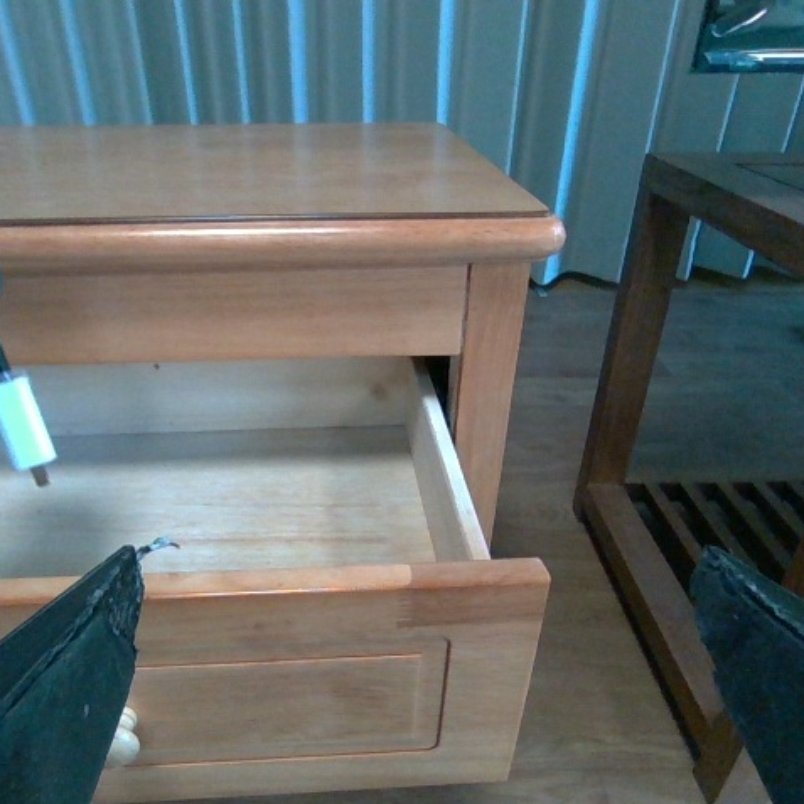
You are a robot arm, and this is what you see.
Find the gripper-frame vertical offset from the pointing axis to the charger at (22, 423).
down by 8.4 cm
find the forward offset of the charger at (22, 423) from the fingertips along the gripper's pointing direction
~18.0 cm
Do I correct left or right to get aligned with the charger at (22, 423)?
left
